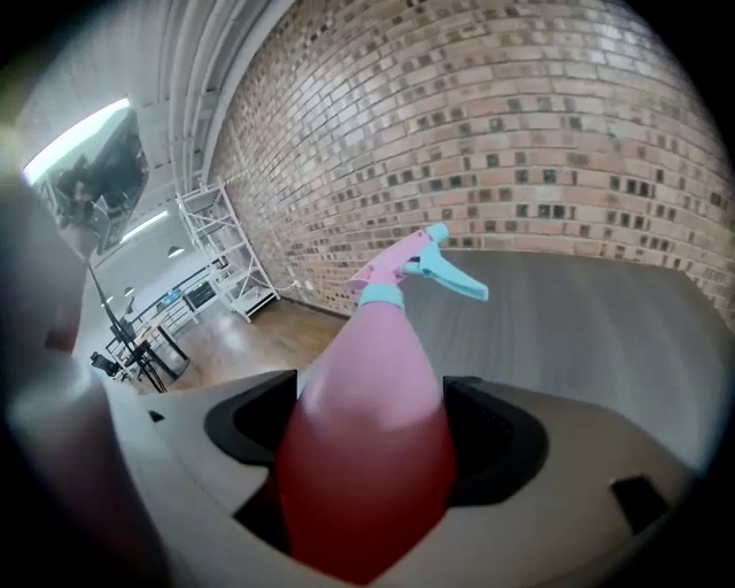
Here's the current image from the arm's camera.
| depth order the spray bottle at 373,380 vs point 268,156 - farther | Point 268,156. |
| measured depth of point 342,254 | 46.2 inches. |
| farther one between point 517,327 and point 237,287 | Point 237,287. |
